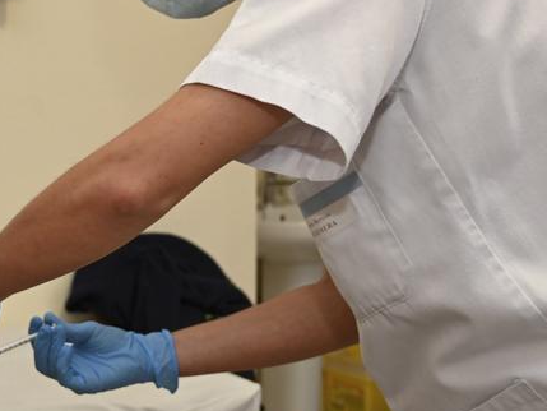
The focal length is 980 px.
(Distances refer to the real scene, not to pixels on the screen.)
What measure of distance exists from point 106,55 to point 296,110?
1567 mm

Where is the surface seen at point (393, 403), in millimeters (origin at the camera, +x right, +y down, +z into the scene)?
(134, 227, 1154)

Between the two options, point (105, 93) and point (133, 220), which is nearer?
point (133, 220)

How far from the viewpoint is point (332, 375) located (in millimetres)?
3712

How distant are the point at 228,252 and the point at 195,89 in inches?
68.9

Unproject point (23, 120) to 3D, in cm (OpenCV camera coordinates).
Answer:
(-58, -20, 220)

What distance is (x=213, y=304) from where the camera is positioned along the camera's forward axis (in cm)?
232

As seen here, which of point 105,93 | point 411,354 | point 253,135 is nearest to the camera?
point 253,135

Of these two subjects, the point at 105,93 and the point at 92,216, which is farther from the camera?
the point at 105,93

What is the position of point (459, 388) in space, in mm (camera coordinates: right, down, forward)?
(188, 188, 1043)

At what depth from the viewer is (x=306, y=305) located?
1.32 metres

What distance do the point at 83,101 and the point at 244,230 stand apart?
1.98 ft

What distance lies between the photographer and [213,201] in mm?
2585

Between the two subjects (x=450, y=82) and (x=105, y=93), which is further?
(x=105, y=93)

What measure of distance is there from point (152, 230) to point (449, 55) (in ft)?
5.18

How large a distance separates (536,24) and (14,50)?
1441mm

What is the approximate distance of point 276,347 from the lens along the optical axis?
132 centimetres

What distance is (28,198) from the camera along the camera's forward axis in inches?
87.2

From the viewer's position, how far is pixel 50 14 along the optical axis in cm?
223

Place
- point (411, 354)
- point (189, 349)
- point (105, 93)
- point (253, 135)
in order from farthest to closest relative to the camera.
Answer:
1. point (105, 93)
2. point (189, 349)
3. point (411, 354)
4. point (253, 135)

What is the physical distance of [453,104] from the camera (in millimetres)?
991

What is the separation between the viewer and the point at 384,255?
3.38 feet

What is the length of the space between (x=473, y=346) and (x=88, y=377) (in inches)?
20.3
